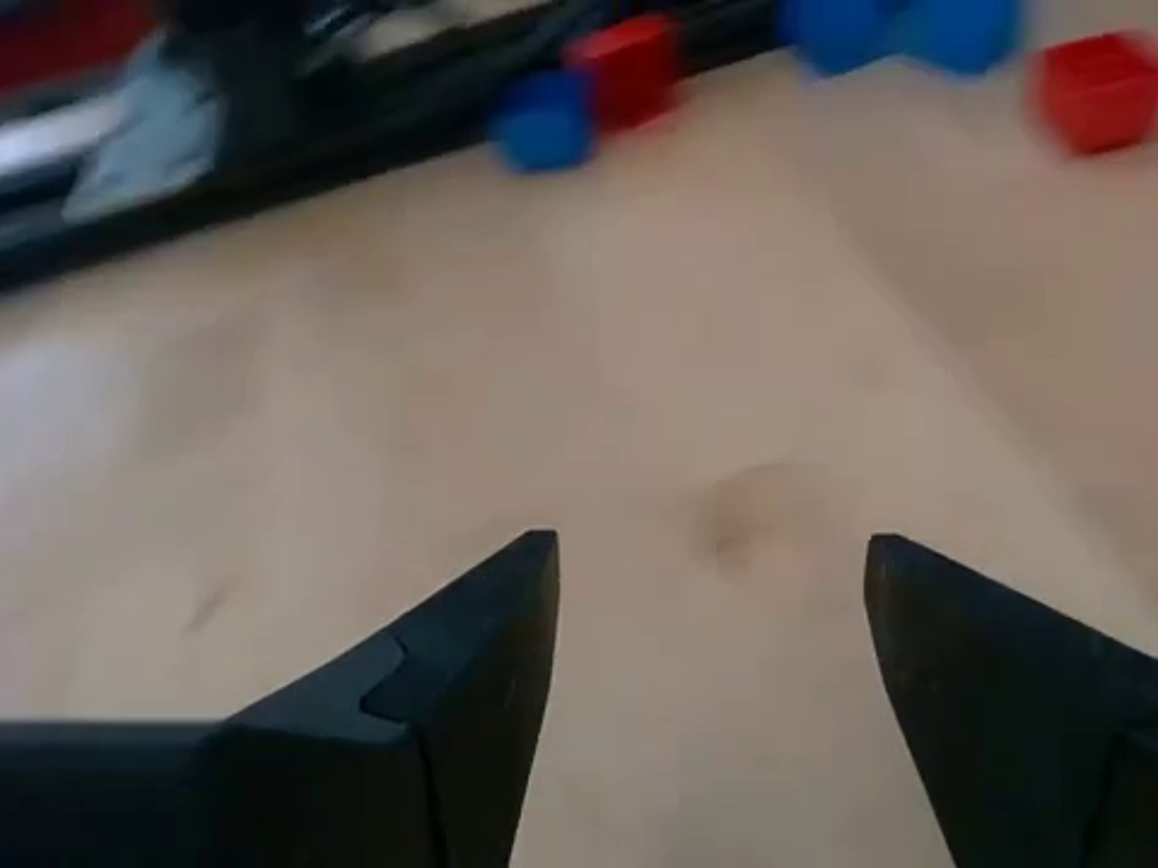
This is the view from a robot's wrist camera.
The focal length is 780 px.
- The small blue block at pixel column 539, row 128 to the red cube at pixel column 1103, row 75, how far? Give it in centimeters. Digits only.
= 18.4
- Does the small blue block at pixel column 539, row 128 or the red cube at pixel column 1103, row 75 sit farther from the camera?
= small blue block
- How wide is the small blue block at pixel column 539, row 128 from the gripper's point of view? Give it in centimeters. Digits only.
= 3.7
